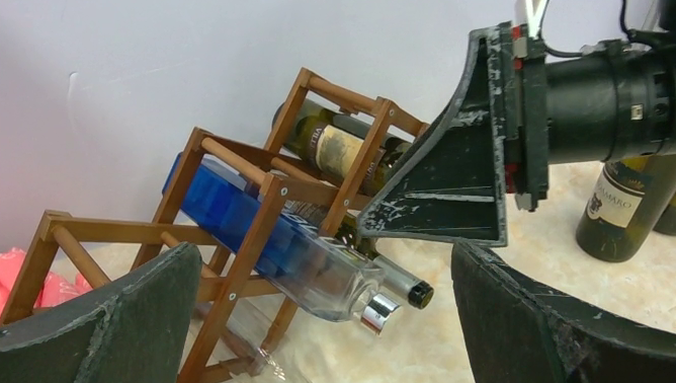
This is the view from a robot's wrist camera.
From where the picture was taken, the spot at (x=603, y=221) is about fifty-four centimetres away.
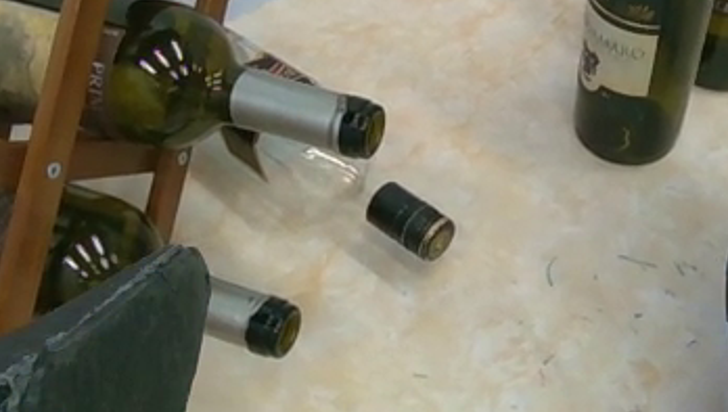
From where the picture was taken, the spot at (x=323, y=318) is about fifty-four centimetres away.
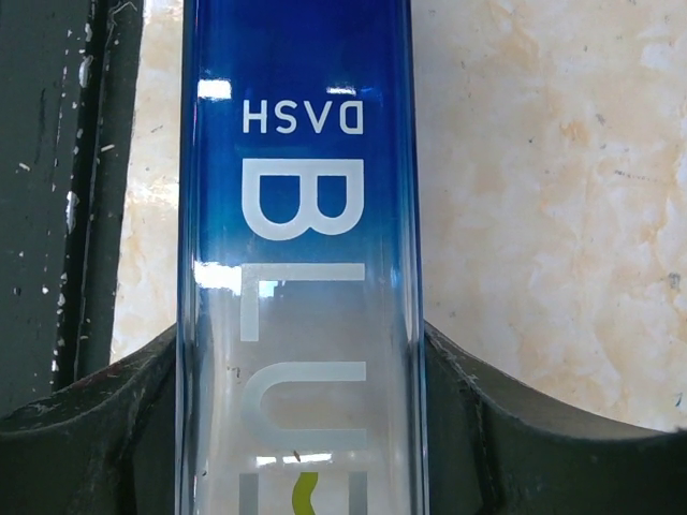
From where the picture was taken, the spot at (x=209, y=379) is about eleven centimetres away.
